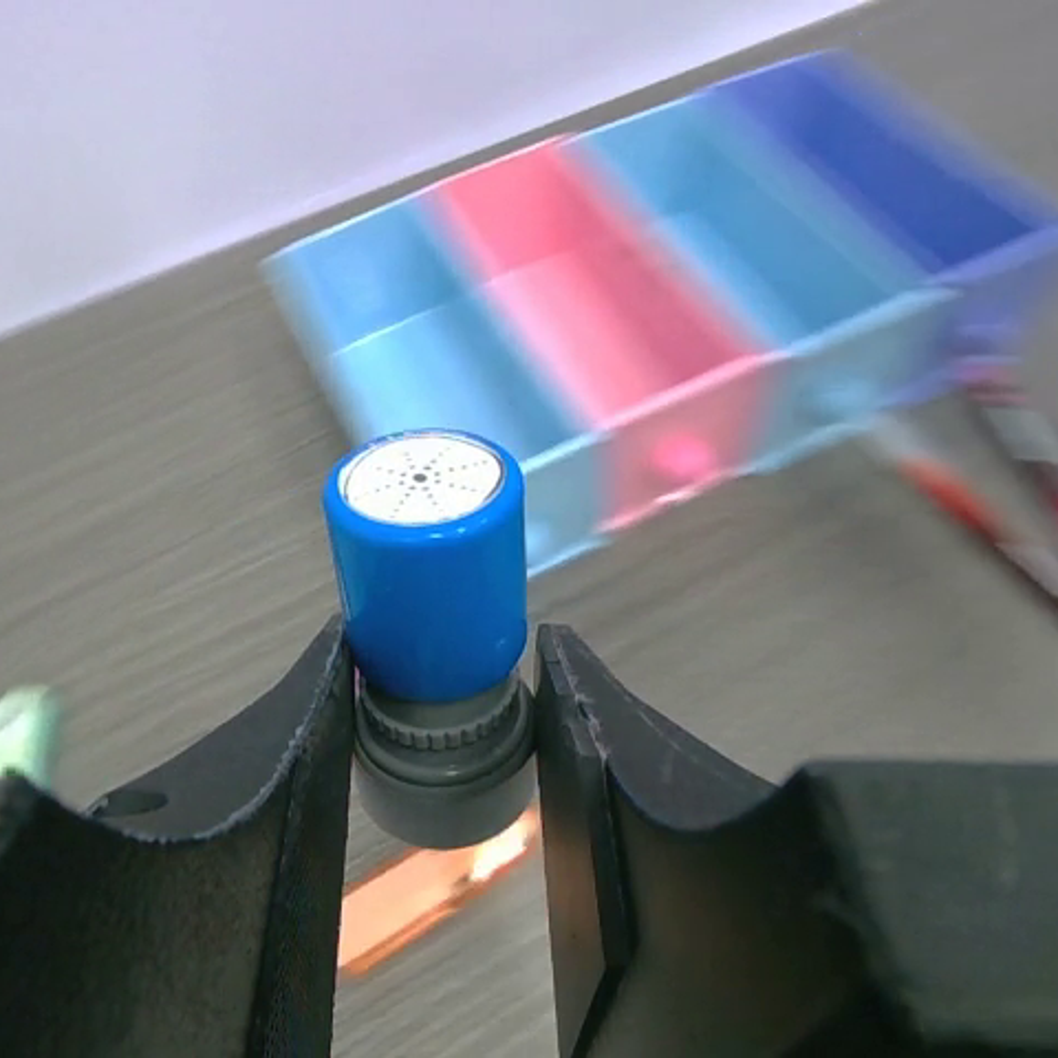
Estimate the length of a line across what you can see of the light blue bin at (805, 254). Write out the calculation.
True span ≈ 17.7 cm
Edge pixels: (695, 97), (870, 416)
Apparent span = √((870 − 695)² + (416 − 97)²) = 364 px
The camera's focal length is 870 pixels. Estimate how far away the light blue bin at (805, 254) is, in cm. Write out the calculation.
Depth = focal length × true span / apparent span = 870 × 17.7 / 364 = 42.3 cm
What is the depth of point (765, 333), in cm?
42.4
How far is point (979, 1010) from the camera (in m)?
0.031
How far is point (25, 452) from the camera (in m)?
0.428
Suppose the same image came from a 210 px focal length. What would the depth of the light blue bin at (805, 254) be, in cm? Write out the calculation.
Depth = focal length × true span / apparent span = 210 × 17.7 / 364 = 10.2 cm
